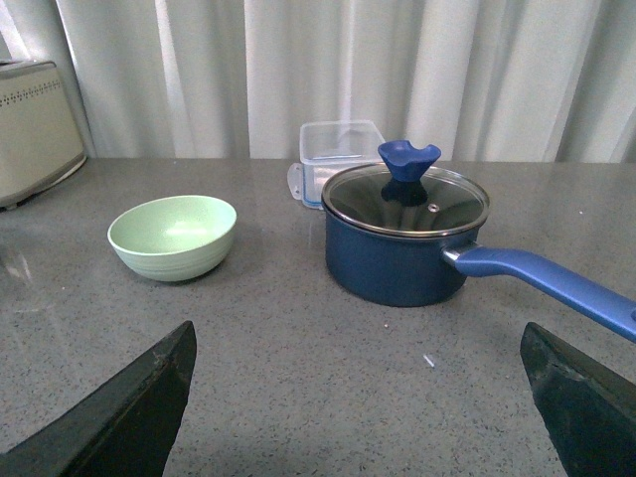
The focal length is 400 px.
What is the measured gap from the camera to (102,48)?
0.670 m

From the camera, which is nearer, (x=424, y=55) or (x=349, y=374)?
(x=349, y=374)

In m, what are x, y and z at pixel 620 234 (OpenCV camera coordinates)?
(0.405, -0.012, 0.524)

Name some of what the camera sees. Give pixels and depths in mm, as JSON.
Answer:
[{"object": "green bowl", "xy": [174, 238], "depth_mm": 487}, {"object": "lidded pot", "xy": [402, 243], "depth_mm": 349}]

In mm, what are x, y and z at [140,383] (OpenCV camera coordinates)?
(-34, 27, 75)

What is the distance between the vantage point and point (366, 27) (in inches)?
25.48

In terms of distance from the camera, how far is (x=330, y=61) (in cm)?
69.1

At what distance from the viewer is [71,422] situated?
6.5 cm

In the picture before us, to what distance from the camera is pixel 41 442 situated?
0.061m

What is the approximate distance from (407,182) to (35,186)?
58.6 centimetres

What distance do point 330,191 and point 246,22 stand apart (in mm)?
398

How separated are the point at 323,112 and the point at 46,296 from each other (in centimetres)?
53.3

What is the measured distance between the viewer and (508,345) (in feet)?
1.152

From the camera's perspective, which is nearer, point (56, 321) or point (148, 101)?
point (56, 321)

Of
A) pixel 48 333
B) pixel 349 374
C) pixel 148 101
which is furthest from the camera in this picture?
pixel 148 101

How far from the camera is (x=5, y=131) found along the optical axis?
564 mm

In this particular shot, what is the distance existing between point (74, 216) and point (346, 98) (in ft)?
1.583

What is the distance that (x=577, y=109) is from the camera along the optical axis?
0.741 m
